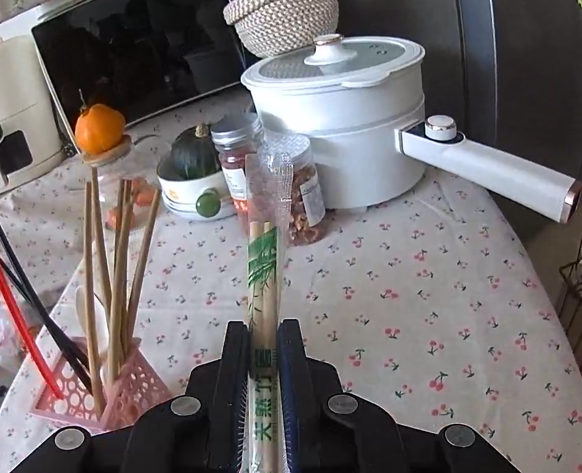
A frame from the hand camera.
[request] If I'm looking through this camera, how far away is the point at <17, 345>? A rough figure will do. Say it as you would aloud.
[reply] Sixty-one centimetres
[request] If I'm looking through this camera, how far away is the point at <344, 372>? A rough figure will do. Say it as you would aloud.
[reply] Thirty-one centimetres
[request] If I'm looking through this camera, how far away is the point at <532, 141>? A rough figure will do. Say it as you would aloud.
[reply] Fifty-nine centimetres
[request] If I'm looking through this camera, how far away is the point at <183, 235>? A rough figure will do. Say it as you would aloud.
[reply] Fifty-one centimetres
